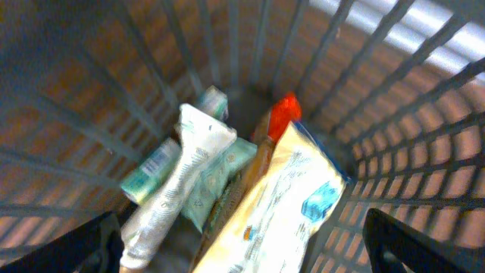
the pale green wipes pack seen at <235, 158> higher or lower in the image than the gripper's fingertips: Higher
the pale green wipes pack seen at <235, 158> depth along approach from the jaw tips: 18.8 cm
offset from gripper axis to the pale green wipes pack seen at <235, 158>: Left 1.0 cm, then down 8.3 cm
